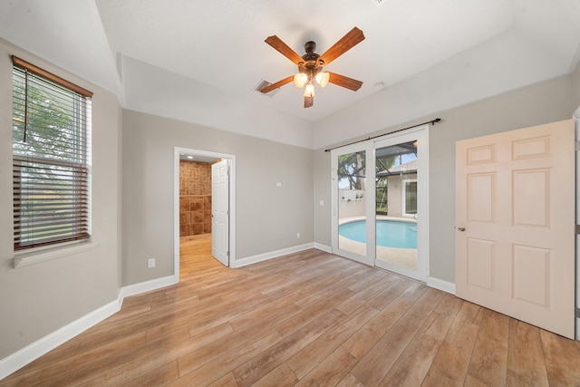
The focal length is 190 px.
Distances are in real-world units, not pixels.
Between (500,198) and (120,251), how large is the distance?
15.5ft

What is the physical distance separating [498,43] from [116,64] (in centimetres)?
427

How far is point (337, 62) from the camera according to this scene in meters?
2.42

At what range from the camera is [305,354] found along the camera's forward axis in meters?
1.58

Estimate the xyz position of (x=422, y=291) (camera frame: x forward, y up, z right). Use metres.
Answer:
(2.59, -1.37, 1.85)

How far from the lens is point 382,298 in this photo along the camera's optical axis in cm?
244

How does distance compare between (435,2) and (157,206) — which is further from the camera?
(157,206)

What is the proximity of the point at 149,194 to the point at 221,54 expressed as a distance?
2.15 meters

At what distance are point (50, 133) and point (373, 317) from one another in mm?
3697

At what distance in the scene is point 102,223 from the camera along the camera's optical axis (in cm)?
208

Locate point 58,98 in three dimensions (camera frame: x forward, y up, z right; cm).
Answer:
(177, 91, -221)

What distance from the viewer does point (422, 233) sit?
9.23ft

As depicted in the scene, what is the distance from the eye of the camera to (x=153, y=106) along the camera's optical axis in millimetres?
2662

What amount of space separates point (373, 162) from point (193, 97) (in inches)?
126

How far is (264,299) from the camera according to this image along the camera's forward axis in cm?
243

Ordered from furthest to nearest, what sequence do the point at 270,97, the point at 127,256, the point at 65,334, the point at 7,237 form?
the point at 270,97
the point at 127,256
the point at 65,334
the point at 7,237

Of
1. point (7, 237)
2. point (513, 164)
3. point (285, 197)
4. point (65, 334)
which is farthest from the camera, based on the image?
point (285, 197)

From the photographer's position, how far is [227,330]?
187cm

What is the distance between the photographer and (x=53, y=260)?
167 cm

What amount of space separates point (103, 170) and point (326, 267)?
349 centimetres

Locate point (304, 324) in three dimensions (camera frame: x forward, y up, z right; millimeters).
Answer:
(1962, -1380, 158)

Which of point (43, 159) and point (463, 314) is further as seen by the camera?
point (463, 314)

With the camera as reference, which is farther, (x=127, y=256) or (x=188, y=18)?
(x=127, y=256)
